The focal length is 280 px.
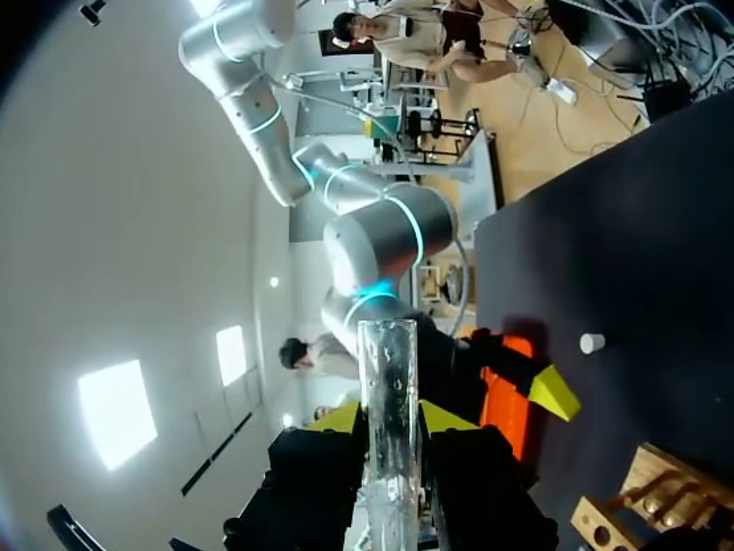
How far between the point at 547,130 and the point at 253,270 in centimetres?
366.7

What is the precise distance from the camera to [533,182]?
145.7cm

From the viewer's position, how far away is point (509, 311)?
1.540ft

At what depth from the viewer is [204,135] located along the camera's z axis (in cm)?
228.6

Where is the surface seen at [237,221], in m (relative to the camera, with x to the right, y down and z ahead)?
(-1.640, -0.700, 3.272)

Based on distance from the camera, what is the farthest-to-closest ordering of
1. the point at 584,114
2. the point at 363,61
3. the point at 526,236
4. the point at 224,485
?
the point at 363,61, the point at 224,485, the point at 584,114, the point at 526,236

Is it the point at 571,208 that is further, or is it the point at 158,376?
the point at 158,376

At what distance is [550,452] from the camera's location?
0.287 metres

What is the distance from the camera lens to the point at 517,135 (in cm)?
156.1

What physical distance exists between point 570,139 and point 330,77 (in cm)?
580.7

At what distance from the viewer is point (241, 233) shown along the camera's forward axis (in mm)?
3403

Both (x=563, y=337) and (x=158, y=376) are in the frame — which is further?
(x=158, y=376)

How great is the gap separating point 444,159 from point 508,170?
1.688m

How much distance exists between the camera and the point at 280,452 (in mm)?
89

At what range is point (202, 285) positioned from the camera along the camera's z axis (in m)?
2.441

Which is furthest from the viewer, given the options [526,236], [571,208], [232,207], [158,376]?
[232,207]

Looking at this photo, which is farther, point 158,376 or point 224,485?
point 224,485

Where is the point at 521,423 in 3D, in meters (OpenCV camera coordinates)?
(0.251, 0.240, 0.365)

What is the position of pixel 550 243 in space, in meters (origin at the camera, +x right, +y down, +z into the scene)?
(0.259, -0.052, 0.338)

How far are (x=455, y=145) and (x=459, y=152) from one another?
0.206 m

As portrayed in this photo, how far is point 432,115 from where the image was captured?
2260 millimetres

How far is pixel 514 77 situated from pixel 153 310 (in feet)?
10.252

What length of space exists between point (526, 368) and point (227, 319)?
3271 millimetres
